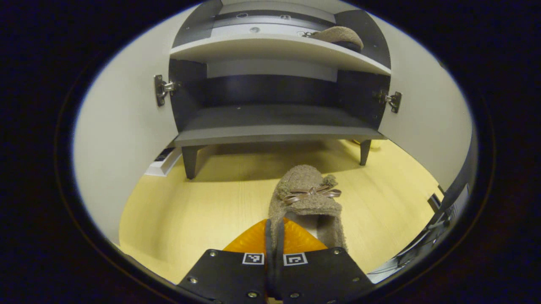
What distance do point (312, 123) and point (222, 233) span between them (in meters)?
0.312

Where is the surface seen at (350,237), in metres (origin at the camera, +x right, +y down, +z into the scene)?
(0.154, 0.179, 0.176)

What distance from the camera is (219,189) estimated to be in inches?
11.03

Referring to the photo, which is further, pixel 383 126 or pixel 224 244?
pixel 383 126

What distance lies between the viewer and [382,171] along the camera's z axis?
331 mm

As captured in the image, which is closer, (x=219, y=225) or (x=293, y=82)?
(x=219, y=225)

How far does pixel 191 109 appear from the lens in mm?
309

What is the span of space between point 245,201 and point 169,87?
11.61 inches

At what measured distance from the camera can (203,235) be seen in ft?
0.598

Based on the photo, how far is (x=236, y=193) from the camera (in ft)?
0.903

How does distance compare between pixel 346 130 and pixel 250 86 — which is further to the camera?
pixel 250 86

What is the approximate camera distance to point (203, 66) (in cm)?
30.1

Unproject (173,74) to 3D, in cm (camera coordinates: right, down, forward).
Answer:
(-19.2, -18.0, 16.7)

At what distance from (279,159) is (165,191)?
12.79 inches

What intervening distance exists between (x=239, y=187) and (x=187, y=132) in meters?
0.177

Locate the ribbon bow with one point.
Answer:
(312, 192)

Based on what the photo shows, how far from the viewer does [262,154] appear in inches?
15.58

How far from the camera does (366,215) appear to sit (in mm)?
210
